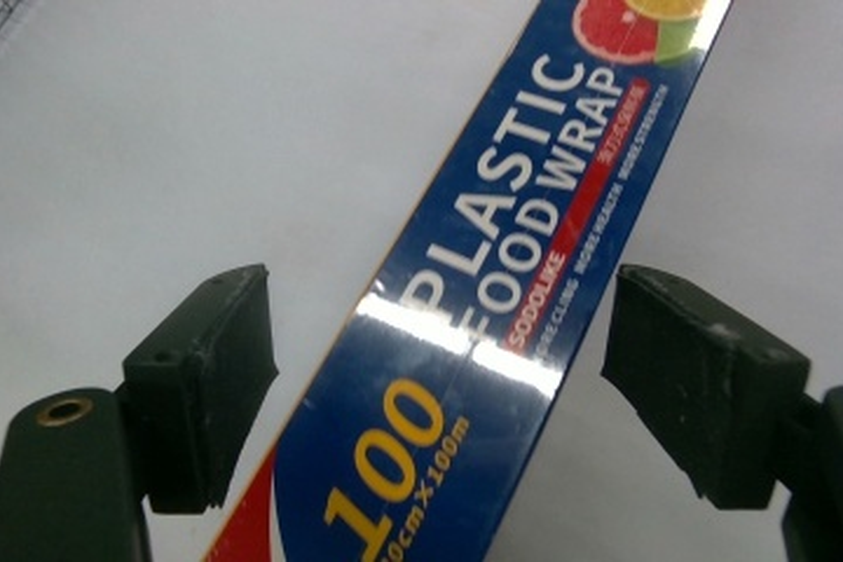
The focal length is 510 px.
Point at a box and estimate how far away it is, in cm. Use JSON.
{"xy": [385, 478], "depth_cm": 10.6}
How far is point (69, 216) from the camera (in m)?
0.218
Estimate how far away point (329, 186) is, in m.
0.200
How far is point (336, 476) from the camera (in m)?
0.108
